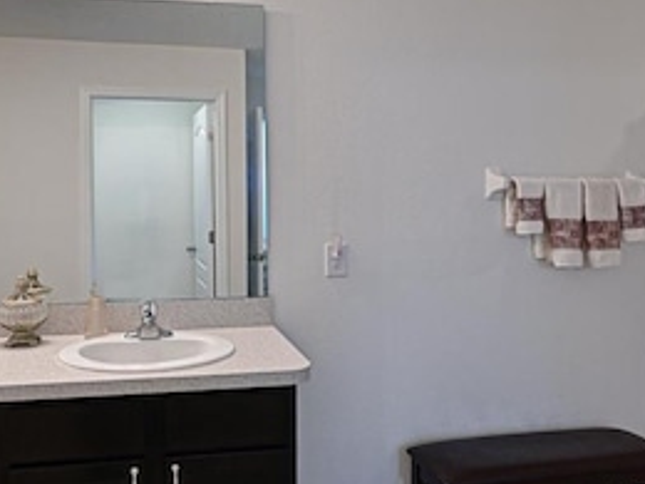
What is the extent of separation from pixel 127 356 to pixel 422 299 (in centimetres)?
114

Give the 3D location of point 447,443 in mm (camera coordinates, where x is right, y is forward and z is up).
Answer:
(444, 2622, -732)

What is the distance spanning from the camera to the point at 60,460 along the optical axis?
5.89ft

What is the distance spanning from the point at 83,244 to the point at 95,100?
19.3 inches

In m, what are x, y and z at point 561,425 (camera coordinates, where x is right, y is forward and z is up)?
(0.93, 2.89, -0.73)

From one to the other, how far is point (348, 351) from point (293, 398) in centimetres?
69

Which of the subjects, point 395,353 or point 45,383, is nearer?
point 45,383

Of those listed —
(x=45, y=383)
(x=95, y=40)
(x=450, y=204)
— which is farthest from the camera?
(x=450, y=204)

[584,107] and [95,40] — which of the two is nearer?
[95,40]

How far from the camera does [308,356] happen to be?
2.60 metres

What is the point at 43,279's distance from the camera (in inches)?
90.1

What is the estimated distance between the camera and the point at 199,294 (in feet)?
8.03

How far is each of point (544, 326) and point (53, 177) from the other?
1953 millimetres

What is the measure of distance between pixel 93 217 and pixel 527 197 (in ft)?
5.28

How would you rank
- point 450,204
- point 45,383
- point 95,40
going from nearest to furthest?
point 45,383, point 95,40, point 450,204

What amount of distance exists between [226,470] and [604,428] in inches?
65.8

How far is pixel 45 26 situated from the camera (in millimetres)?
2256

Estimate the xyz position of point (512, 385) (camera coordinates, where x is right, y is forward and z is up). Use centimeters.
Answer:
(73, 283, -56)

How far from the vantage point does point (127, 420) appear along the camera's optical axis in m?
1.84

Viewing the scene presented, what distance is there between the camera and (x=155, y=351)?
2.24 meters

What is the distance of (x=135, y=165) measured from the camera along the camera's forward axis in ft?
7.73

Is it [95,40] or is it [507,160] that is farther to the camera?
[507,160]

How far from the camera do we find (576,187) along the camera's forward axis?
2.80m
